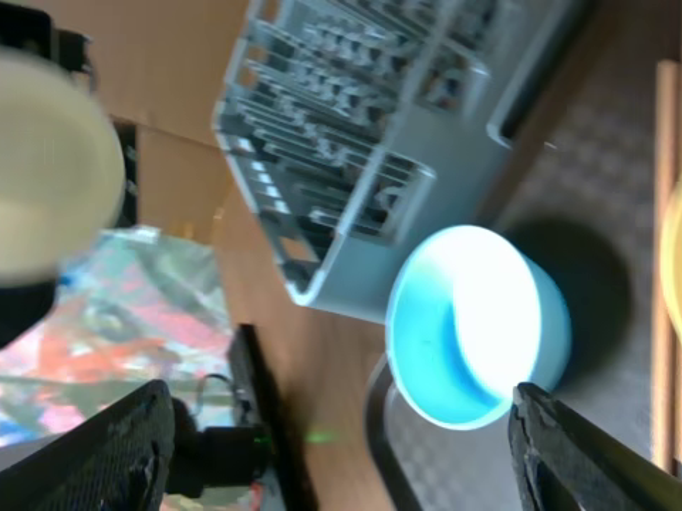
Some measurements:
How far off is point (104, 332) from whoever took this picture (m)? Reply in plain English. The camera sees point (104, 332) at a depth of 1.067 m.
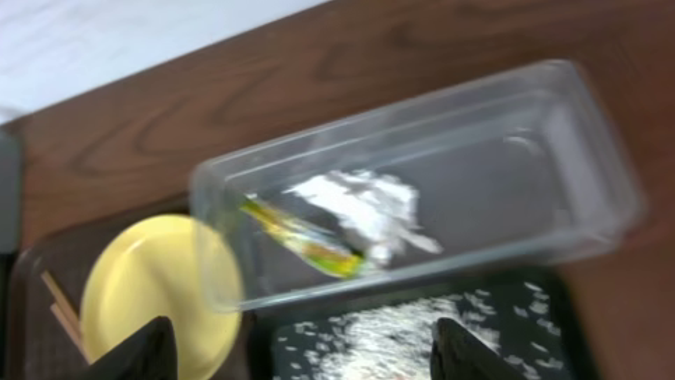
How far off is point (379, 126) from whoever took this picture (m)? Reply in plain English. The camera sees point (379, 126) at a depth of 0.389 m.
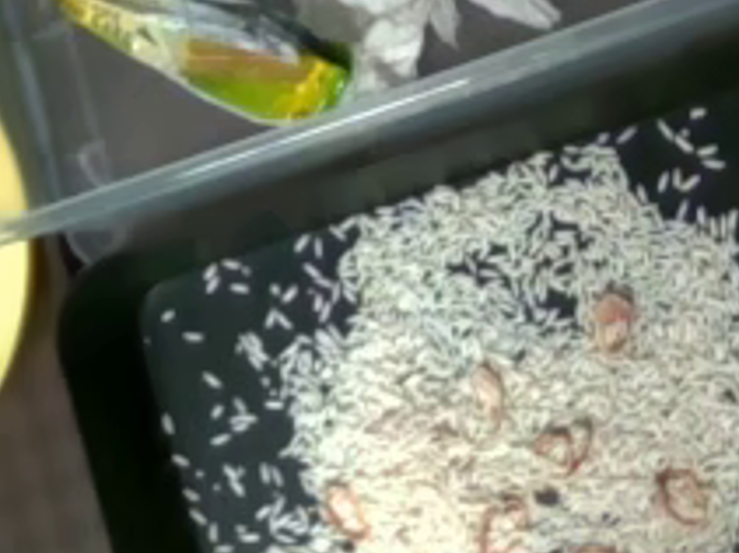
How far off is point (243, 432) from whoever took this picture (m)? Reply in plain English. The camera sees point (243, 432) at a depth of 0.389 m.
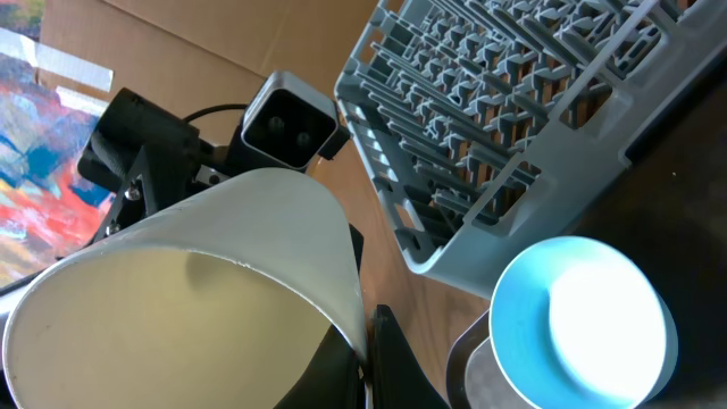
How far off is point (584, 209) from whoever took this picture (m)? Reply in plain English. The camera sees point (584, 209) at a depth of 0.293 m.
